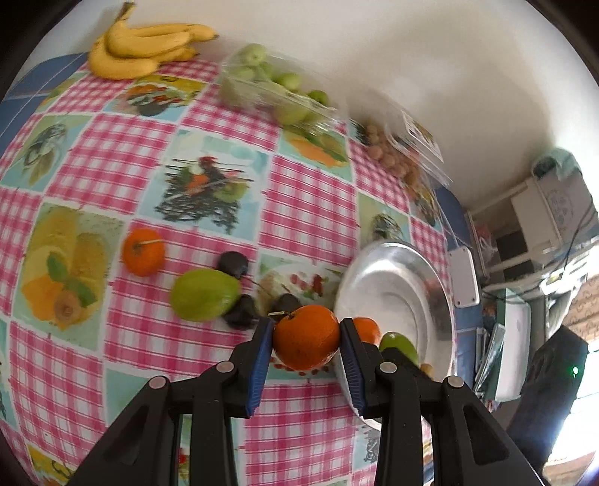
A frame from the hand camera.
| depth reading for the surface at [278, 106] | 23.8 centimetres |
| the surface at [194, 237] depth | 18.3 centimetres |
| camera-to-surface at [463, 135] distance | 37.1 centimetres |
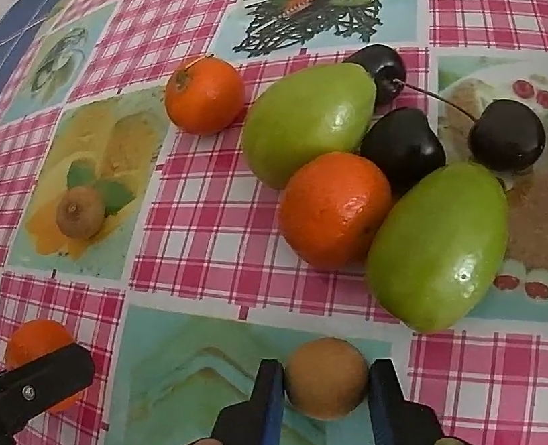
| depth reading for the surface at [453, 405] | 10.7 centimetres |
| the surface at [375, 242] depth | 11.0 centimetres |
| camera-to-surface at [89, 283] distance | 18.6 centimetres |
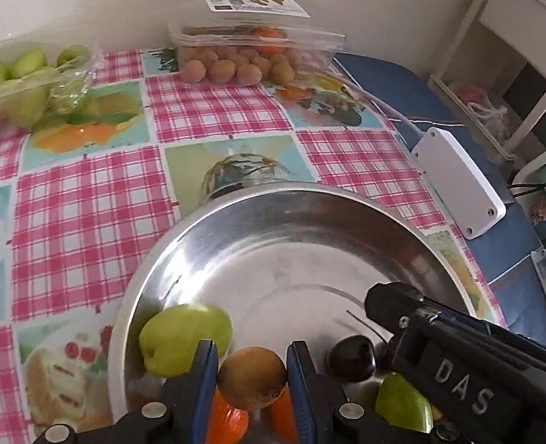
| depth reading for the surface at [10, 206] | 18.5 centimetres |
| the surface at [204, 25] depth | 24.2 centimetres |
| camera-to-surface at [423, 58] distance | 50.6 centimetres |
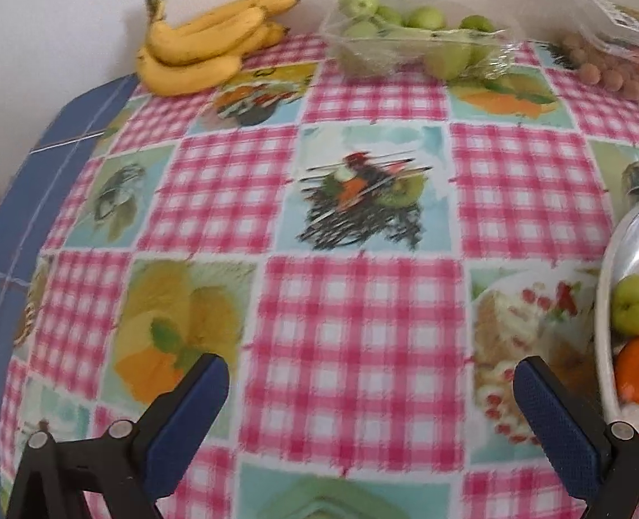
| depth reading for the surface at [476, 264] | 18.9 centimetres |
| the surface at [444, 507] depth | 13.2 centimetres |
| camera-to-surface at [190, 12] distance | 35.0 centimetres |
